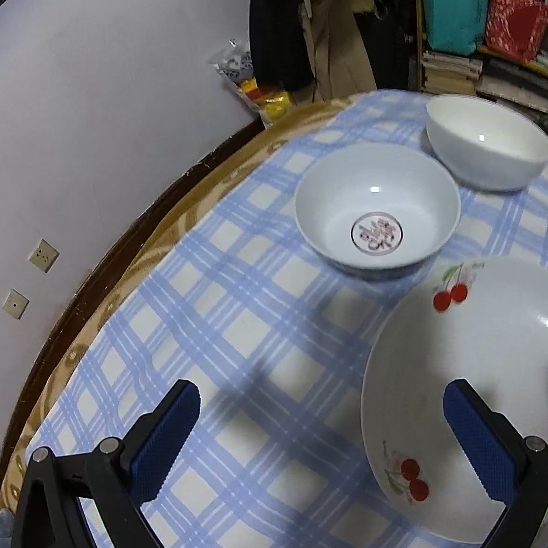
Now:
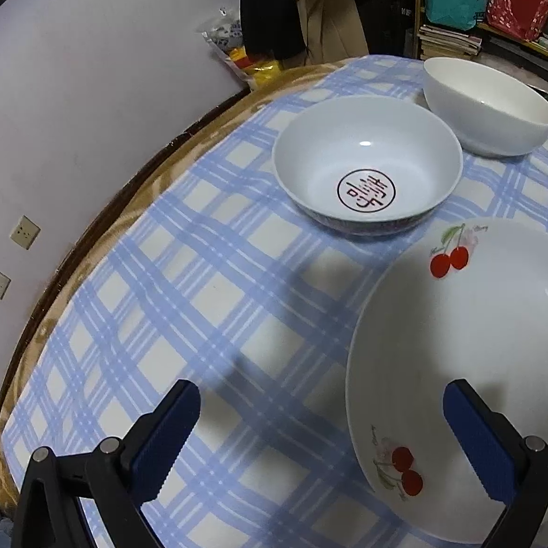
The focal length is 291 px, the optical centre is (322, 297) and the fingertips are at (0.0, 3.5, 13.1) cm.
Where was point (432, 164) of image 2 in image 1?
[434, 208]
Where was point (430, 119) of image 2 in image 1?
[432, 166]
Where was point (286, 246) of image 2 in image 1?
[307, 285]
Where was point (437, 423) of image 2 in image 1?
[441, 438]
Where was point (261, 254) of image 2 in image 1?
[285, 293]
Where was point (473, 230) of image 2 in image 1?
[471, 267]
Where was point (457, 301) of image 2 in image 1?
[457, 330]
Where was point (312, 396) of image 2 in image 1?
[332, 417]
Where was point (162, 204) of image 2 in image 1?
[189, 242]
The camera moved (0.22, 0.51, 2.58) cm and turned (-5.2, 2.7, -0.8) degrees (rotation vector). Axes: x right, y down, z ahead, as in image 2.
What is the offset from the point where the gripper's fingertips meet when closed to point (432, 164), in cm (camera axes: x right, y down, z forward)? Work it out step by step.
Match in image 1: (434, 208)
Lens distortion: too large to triangulate
Depth by eye ≈ 16.9 cm
Right of the camera ≈ 7.3 cm
Down from the camera ≈ -8.8 cm
Offset = (right, down, depth) - fingertips = (7.3, -8.8, 16.9) - (0.0, 3.5, 13.1) = (7.3, -12.3, 3.8) cm
Between the fingers? no
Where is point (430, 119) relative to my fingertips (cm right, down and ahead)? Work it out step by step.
Match in image 1: (432, 166)
Lens distortion: too large to triangulate
Depth by eye ≈ 15.4 cm
Right of the camera ≈ 7.0 cm
Down from the camera ≈ -11.7 cm
Offset = (right, down, depth) - fingertips = (7.0, -11.7, 15.4) - (0.0, 3.5, 13.1) = (7.0, -15.2, 2.3) cm
Between the fingers? no
